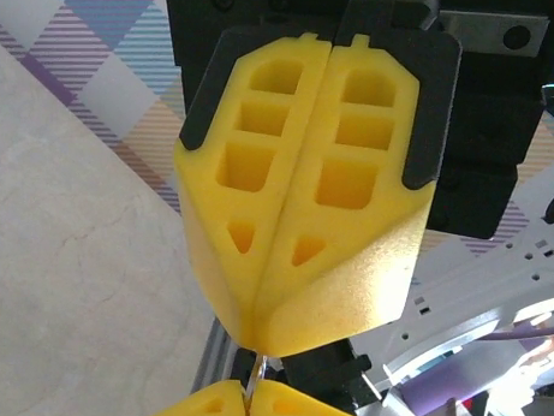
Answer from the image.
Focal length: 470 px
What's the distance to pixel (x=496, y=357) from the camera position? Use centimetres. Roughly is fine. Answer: 78 cm
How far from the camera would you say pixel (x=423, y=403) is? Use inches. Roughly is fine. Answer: 32 in
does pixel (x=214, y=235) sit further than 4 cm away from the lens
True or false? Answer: True
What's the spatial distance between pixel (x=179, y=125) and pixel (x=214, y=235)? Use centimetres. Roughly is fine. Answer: 63 cm
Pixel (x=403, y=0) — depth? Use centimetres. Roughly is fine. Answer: 11 cm
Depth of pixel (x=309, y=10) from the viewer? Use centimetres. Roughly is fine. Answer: 12 cm
